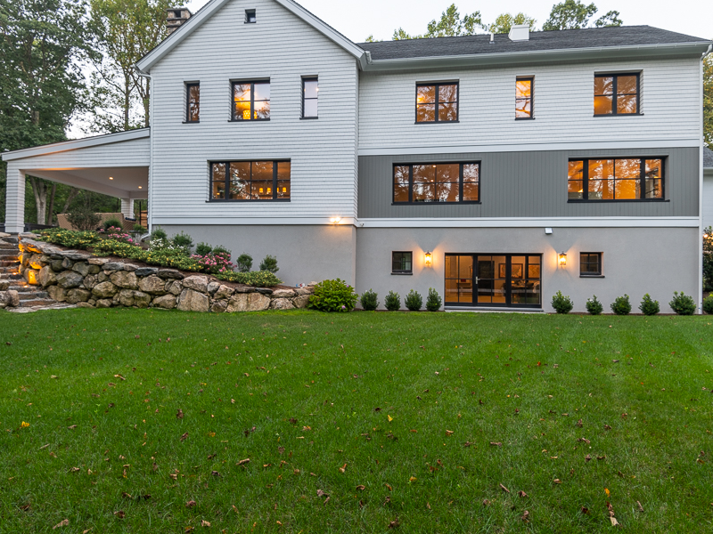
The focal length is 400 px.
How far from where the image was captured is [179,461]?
9.73 feet

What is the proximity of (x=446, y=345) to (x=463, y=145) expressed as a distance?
27.1ft

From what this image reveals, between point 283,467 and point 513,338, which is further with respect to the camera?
point 513,338

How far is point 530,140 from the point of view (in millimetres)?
12361

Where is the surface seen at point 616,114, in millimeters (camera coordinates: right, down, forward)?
(7850, -4614, 12036)

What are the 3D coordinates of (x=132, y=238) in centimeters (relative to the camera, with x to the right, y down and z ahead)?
(-721, -94, 1312)

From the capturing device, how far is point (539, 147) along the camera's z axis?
1231 cm

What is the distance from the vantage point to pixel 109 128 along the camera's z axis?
24.4 meters

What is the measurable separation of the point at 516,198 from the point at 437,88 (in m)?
4.40

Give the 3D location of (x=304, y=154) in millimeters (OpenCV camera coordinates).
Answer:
(-1642, -3575, 12805)

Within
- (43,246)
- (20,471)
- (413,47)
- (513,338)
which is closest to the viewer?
(20,471)

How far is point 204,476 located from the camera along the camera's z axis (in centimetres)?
278

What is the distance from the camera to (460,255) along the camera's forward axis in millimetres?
12922

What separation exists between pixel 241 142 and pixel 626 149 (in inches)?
468

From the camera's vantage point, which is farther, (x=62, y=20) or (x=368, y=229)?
(x=62, y=20)

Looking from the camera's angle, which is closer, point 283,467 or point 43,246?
point 283,467

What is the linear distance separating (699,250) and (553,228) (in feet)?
13.4

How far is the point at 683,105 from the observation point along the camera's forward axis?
38.1 feet

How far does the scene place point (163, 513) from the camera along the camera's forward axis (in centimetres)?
244

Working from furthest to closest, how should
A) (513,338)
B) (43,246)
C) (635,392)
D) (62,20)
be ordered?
(62,20)
(43,246)
(513,338)
(635,392)

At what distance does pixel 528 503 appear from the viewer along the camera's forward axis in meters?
2.50

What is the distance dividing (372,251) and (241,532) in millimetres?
11149

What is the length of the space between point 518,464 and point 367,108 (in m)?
12.3
